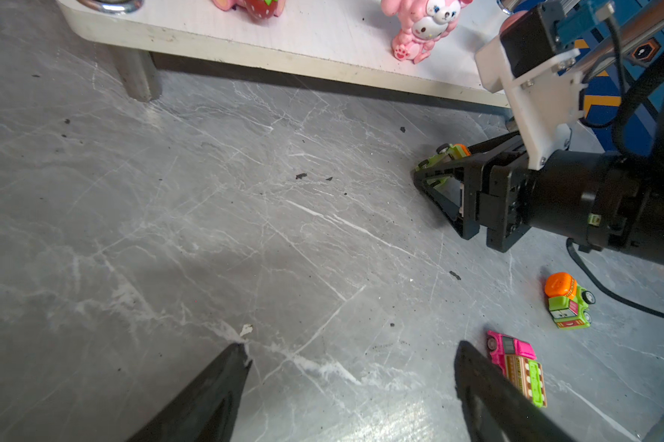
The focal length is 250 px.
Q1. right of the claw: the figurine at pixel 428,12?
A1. Yes

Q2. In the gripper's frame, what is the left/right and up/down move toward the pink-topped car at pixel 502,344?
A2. Right 0.134 meters, down 0.104 meters

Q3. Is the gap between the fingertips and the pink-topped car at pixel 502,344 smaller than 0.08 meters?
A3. No

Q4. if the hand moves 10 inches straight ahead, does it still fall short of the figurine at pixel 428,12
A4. No

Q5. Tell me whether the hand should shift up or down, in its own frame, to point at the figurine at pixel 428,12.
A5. Up

